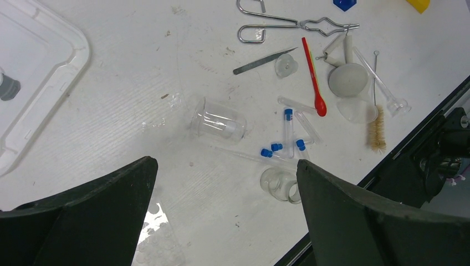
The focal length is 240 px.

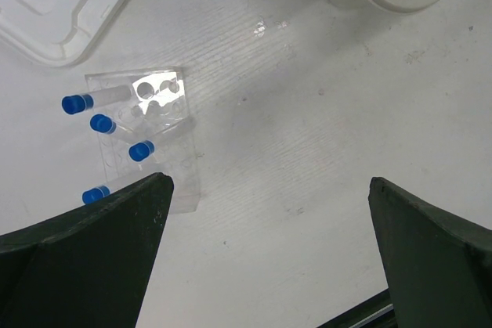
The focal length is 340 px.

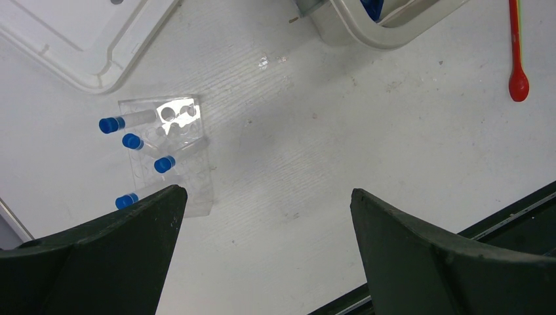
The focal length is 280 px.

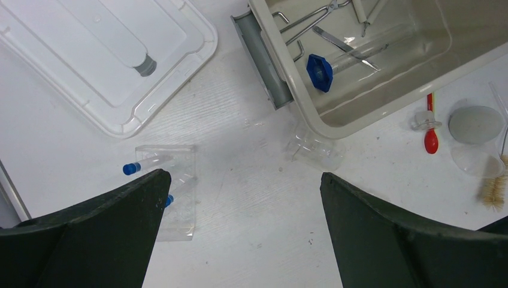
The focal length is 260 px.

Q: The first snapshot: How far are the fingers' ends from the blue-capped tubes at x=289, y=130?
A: 29.4 centimeters
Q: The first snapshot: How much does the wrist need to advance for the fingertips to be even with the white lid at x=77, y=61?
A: 19.0 centimeters
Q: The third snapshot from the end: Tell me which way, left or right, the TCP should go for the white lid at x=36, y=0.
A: left
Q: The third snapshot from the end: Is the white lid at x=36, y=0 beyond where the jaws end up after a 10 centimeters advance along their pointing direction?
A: yes
